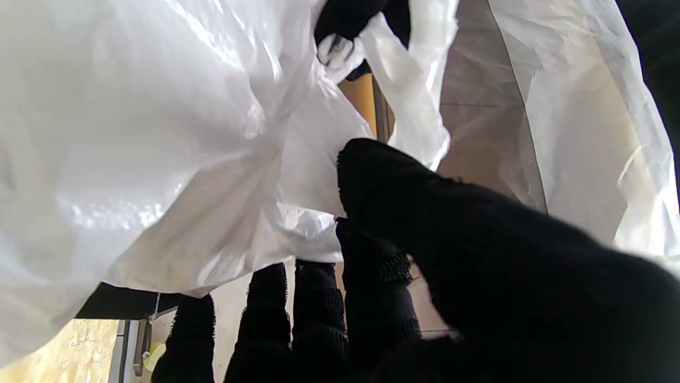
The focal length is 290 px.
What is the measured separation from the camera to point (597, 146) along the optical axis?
55.4cm

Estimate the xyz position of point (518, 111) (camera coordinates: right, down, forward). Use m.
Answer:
(0.428, -0.176, 0.645)

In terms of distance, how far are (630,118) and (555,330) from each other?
751 mm

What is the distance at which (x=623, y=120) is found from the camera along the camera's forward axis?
1.791 ft

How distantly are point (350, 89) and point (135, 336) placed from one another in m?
0.618

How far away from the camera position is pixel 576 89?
0.623 m

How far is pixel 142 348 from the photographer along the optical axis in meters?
0.484

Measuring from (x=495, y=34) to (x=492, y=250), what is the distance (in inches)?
34.76

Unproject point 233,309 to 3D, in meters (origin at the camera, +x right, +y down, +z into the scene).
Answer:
(-0.162, 0.205, 0.501)

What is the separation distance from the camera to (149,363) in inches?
19.08

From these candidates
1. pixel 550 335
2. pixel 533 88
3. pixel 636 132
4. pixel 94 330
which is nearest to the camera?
pixel 550 335

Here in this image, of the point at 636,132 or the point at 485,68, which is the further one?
the point at 485,68

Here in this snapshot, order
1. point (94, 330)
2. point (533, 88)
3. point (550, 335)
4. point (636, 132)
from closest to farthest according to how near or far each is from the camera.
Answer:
point (550, 335)
point (94, 330)
point (636, 132)
point (533, 88)

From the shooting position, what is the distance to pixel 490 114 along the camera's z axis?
2.101 ft

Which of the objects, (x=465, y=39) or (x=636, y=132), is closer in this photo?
(x=636, y=132)

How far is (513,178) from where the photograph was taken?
584mm

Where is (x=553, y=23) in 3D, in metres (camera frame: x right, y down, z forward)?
(0.587, -0.433, 0.741)

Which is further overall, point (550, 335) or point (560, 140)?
point (560, 140)

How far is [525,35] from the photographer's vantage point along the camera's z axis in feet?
2.395

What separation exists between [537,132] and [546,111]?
0.057 m

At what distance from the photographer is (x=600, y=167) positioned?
1.772 ft

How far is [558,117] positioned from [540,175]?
0.464 feet
